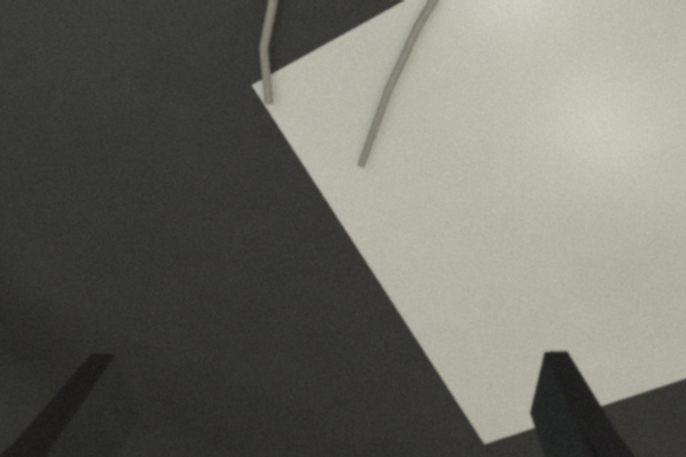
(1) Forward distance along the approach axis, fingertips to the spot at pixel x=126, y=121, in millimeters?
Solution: approximately 210 millimeters
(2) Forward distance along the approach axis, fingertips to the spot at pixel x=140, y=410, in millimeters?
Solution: approximately 215 millimeters
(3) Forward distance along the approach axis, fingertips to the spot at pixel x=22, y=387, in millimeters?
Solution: approximately 214 millimeters
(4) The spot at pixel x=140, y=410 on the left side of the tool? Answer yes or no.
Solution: yes
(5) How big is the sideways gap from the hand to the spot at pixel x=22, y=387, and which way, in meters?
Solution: left by 0.301 meters
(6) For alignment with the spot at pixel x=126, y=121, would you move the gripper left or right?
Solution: left
